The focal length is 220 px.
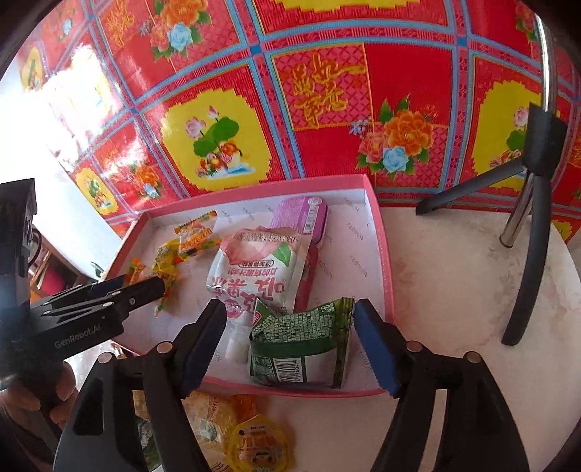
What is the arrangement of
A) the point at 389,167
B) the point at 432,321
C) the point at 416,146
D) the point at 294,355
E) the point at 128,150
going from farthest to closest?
the point at 128,150 > the point at 389,167 > the point at 416,146 > the point at 432,321 > the point at 294,355

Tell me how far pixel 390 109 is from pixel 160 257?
24.5cm

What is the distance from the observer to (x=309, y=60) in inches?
4.51

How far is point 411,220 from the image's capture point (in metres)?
0.18

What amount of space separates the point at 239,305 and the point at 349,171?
141 millimetres

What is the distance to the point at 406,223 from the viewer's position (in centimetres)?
18.0

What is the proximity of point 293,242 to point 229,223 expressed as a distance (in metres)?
0.11

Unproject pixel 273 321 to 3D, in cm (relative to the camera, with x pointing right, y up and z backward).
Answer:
(-0.9, -4.2, -11.4)

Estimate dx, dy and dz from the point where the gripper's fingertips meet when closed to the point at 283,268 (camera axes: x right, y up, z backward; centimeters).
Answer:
(-0.6, 2.0, -1.0)

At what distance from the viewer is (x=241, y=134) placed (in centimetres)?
17.5

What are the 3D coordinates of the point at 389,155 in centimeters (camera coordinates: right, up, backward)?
(8.0, 7.1, -16.1)

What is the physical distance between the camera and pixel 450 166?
0.485ft

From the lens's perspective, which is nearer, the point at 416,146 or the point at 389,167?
the point at 416,146

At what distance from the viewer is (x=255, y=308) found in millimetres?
127

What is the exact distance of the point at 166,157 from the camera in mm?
206

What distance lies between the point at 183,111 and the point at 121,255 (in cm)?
18.1

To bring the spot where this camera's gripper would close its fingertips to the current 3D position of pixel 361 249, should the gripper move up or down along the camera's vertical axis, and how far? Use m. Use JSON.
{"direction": "up", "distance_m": 0.031}

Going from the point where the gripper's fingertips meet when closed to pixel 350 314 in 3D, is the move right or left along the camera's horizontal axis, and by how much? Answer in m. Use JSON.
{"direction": "right", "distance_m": 0.031}

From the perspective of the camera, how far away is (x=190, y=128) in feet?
0.57

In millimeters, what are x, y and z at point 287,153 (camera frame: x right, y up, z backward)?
(-3, 77, -183)

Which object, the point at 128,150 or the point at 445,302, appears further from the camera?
the point at 128,150

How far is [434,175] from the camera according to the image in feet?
0.53

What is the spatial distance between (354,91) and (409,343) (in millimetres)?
156

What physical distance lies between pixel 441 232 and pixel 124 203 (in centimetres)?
42.7

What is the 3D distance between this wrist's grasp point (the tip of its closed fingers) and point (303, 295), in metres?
0.01

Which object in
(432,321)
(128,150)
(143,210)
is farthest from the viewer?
(143,210)

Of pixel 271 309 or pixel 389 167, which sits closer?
pixel 271 309
